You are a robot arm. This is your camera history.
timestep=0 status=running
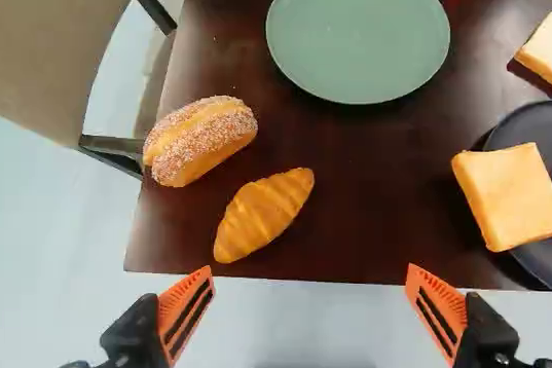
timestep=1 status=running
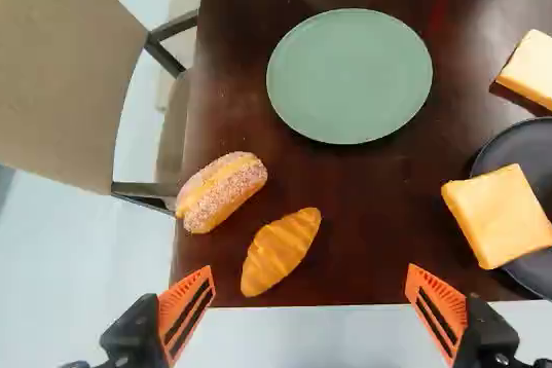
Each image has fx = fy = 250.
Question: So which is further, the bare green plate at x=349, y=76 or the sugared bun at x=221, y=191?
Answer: The bare green plate

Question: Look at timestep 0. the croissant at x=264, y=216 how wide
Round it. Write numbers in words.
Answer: Six centimetres

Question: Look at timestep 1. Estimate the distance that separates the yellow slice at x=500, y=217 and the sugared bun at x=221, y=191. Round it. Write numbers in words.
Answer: Thirty-four centimetres

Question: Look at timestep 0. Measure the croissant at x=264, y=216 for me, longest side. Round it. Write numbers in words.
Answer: Fourteen centimetres

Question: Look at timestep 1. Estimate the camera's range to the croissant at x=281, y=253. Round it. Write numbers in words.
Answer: Thirty centimetres

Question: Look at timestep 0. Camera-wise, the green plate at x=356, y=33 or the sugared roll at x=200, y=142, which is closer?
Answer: The sugared roll

